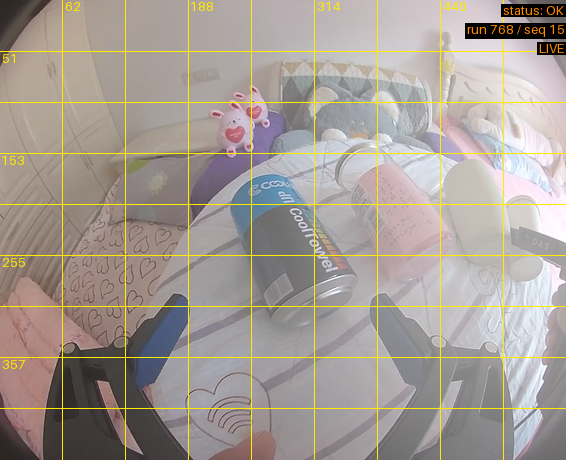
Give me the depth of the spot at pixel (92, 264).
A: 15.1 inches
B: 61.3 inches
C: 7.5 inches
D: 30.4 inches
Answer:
D
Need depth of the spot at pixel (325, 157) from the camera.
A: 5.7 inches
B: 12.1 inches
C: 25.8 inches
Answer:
B
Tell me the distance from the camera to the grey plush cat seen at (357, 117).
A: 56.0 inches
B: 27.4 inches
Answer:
B
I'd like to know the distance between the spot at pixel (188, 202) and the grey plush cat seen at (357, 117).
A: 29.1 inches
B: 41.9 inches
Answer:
A
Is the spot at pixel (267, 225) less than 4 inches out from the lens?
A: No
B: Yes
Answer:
A
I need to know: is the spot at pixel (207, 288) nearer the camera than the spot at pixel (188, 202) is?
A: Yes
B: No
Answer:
A
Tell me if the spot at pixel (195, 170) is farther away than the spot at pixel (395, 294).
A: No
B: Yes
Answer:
B
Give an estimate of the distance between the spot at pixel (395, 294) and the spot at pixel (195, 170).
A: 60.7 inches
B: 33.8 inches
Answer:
B
